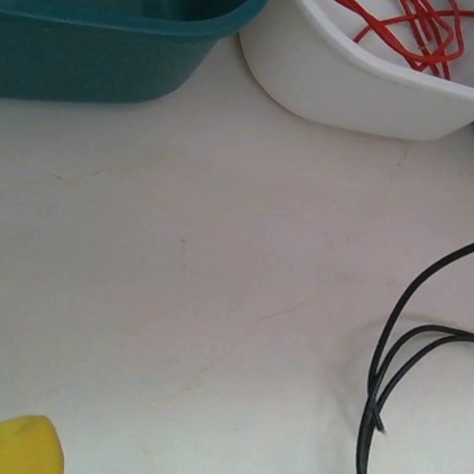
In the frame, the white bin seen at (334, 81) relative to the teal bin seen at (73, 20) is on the right.
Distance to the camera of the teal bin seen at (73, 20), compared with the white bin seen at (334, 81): closer.
